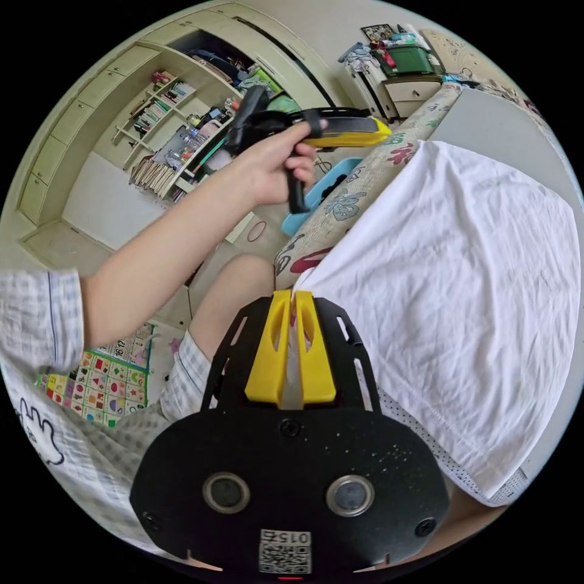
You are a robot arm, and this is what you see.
Question: i need the depth for the point at (266,178)
Answer: about 174 mm

Question: The point at (202,173) and the point at (336,418): which of them is farther from the lens?
Answer: the point at (202,173)

Question: Find which of the point at (275,179) and the point at (162,173) lies farther from the camera.
Answer: the point at (162,173)

Question: At what distance from the camera does the point at (176,171) appear?
Answer: about 1065 mm

Question: What's the camera depth reading for the point at (399,200)?
Answer: about 193 mm

